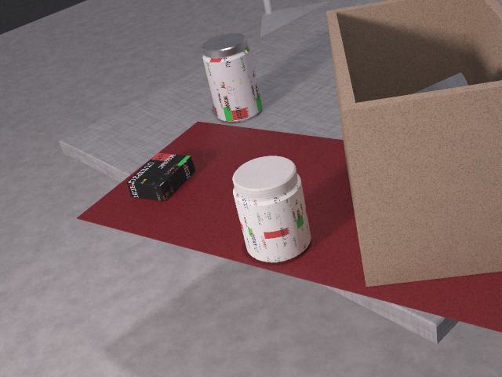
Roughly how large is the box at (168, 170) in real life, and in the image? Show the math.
True size ≈ 9.6 cm
Edges: (139, 197), (185, 155)
Apparent size = sqrt((185 - 139)^2 + (197 - 155)^2) = 62 px
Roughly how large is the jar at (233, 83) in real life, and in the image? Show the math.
True size ≈ 15.1 cm
Edges: (222, 34), (242, 121)
Apparent size = sqrt((242 - 222)^2 + (121 - 34)^2) = 89 px
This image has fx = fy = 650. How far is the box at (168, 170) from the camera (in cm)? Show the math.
Distance = focal length * true size / apparent size = 650 * 9.6 / 62 = 100.6 cm
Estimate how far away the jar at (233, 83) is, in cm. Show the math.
Distance = focal length * true size / apparent size = 650 * 15.1 / 89 = 110.3 cm
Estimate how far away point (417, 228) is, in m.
0.676
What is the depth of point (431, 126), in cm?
61.1
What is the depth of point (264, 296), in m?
1.897
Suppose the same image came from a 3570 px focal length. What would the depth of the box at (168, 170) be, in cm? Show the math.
Distance = focal length * true size / apparent size = 3570 * 9.6 / 62 = 552.8 cm
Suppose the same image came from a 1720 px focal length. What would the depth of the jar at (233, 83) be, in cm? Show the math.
Distance = focal length * true size / apparent size = 1720 * 15.1 / 89 = 291.8 cm
